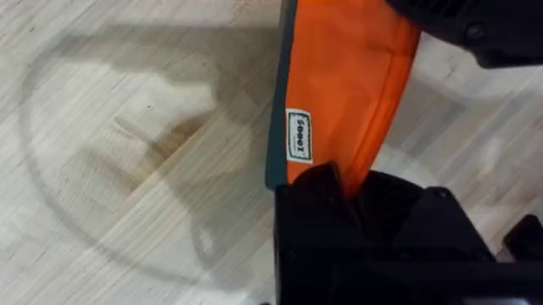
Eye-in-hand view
Of the spot at [146, 154] and the spot at [427, 181], nearest the camera position is the spot at [146, 154].
Relative to the camera, the spot at [103, 276] sits at a depth of 23.4 centimeters.
Looking through the camera, the spot at [33, 163] is about 21.2 centimeters away.
The distance from the camera to the spot at [179, 174] is 23.8 centimeters.
The camera is separated from the spot at [259, 126] by 25.0 centimeters.
The camera depth at the spot at [108, 56] is 21.4 centimeters.
The distance from the spot at [108, 56] to the spot at [259, 126] is 11.9 centimeters.
